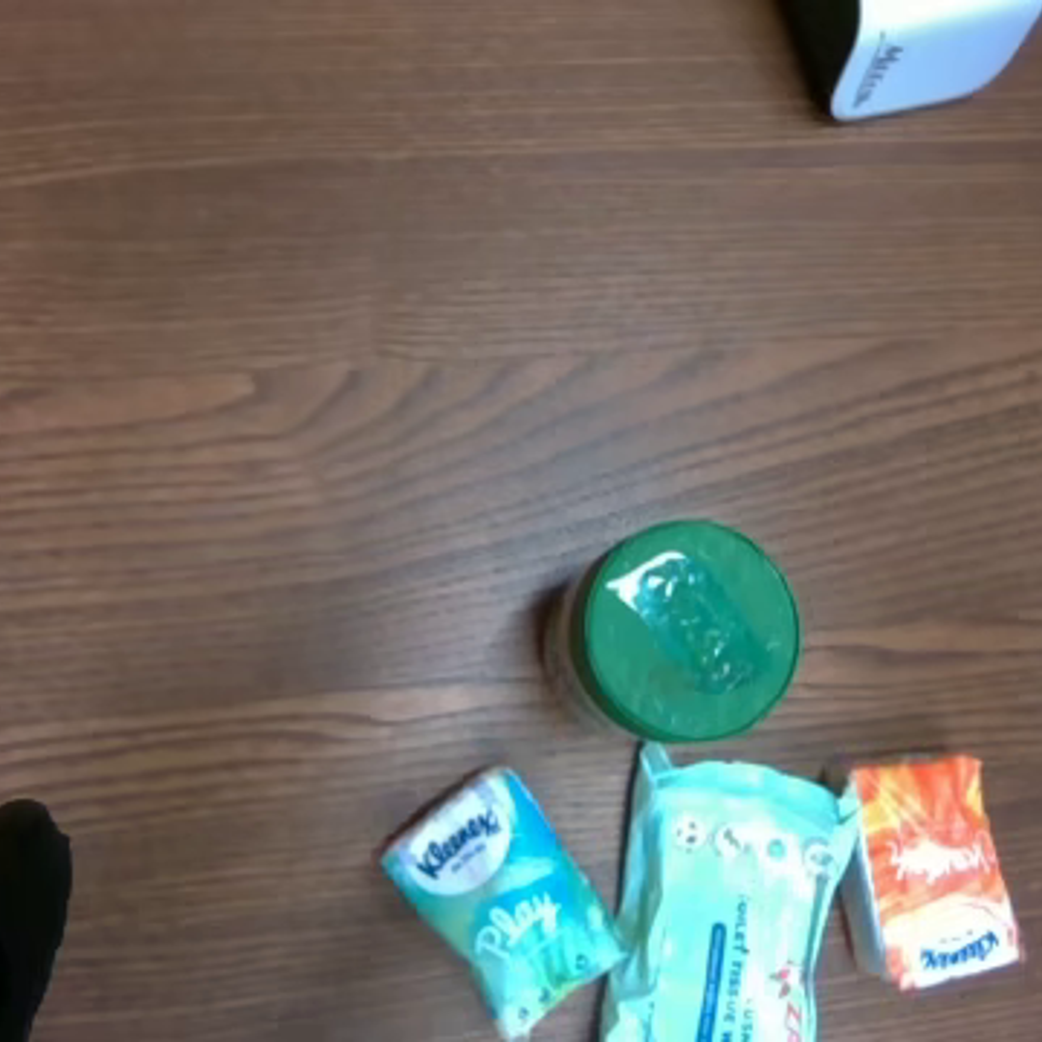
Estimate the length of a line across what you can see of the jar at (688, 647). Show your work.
True size ≈ 6.6 cm
Endpoints: (599, 558), (760, 720)
Size in pixels = √((760 − 599)² + (720 − 558)²) = 228 px
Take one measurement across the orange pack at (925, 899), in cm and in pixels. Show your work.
True size ≈ 7.3 cm
Endpoints: (895, 765), (944, 979)
Size in pixels = √((944 − 895)² + (979 − 765)²) = 220 px
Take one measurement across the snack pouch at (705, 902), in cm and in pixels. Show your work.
True size ≈ 6.9 cm
Endpoints: (623, 892), (827, 919)
Size in pixels = √((827 − 623)² + (919 − 892)²) = 206 px
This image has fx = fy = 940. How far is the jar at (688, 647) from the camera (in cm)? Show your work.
Depth = focal length × true size / size in pixels = 940 × 6.6 / 228 = 27.2 cm
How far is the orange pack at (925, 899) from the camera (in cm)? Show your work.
Depth = focal length × true size / size in pixels = 940 × 7.3 / 220 = 31.2 cm
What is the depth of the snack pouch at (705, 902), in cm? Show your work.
Depth = focal length × true size / size in pixels = 940 × 6.9 / 206 = 31.5 cm
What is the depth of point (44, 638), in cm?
32.6
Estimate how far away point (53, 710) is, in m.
0.322
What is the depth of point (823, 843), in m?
0.323
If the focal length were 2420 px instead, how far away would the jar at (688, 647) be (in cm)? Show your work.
Depth = focal length × true size / size in pixels = 2420 × 6.6 / 228 = 70.1 cm
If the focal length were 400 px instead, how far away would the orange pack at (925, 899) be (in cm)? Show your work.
Depth = focal length × true size / size in pixels = 400 × 7.3 / 220 = 13.3 cm
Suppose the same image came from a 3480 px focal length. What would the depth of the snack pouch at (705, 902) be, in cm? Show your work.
Depth = focal length × true size / size in pixels = 3480 × 6.9 / 206 = 116.6 cm
